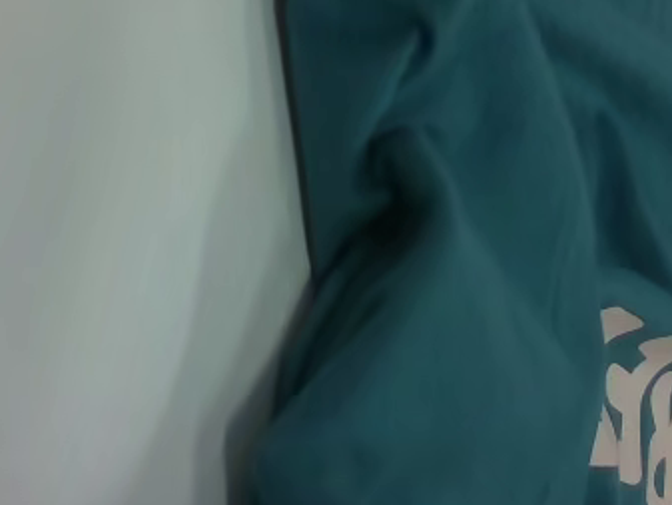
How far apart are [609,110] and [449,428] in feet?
0.630

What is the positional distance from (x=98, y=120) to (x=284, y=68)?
0.194ft

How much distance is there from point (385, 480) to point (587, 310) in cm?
11.8

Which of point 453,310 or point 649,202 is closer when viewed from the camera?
point 453,310

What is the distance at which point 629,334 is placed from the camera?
14.82 inches

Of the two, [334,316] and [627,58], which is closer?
[334,316]

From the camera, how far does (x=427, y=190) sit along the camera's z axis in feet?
0.792

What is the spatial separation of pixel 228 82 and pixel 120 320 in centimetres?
5.5

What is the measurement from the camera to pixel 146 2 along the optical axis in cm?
20.4

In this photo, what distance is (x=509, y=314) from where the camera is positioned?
0.869 feet

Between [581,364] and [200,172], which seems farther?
[581,364]

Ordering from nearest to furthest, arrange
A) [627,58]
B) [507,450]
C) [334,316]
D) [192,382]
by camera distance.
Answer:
[192,382] < [334,316] < [507,450] < [627,58]

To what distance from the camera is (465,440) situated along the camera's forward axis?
24.8 centimetres

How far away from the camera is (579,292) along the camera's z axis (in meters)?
0.311

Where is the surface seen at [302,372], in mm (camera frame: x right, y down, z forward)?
(-6, 23, 228)

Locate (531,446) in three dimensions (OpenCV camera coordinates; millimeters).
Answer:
(44, 44, 279)

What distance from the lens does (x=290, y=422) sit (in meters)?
0.211

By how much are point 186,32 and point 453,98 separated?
65 mm

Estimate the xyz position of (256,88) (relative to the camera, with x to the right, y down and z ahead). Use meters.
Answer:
(-0.015, -0.031, 0.231)

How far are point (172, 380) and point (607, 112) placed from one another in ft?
0.786

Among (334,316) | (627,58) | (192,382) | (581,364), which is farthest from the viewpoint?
(627,58)

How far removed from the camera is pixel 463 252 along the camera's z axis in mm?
239

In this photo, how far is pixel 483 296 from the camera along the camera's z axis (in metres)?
0.247
